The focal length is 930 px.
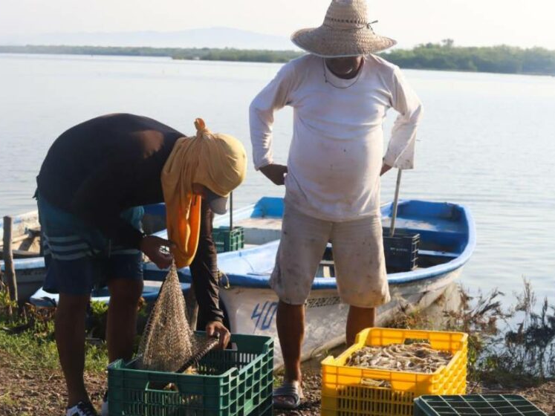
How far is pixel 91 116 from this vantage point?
96.2 ft

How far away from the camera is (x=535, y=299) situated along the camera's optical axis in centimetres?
1081

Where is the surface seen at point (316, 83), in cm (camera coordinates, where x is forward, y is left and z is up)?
(500, -21, 67)

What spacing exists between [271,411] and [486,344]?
4.45m

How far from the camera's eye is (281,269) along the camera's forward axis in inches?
201

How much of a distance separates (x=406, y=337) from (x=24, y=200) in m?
12.6

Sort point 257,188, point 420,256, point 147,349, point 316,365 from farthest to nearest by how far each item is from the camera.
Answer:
1. point 257,188
2. point 420,256
3. point 316,365
4. point 147,349

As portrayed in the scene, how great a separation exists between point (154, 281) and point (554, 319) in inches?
164

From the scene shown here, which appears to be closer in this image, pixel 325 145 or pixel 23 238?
pixel 325 145

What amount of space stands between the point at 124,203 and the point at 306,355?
11.4 ft

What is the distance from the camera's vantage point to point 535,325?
9295mm

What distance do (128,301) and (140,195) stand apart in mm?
672

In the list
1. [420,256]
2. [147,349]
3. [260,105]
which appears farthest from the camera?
[420,256]

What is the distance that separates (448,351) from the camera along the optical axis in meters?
4.87

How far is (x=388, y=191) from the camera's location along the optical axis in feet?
59.9

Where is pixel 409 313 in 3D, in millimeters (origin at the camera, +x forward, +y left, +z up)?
(8418, -1196, -957)

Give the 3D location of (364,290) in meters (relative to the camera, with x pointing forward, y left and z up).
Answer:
(5.12, -0.48, -0.45)

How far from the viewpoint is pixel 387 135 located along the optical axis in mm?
27801

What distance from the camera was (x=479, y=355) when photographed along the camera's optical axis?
25.9 feet

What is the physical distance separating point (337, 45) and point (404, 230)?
579 centimetres

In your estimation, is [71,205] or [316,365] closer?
[71,205]

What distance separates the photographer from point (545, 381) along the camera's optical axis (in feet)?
22.1
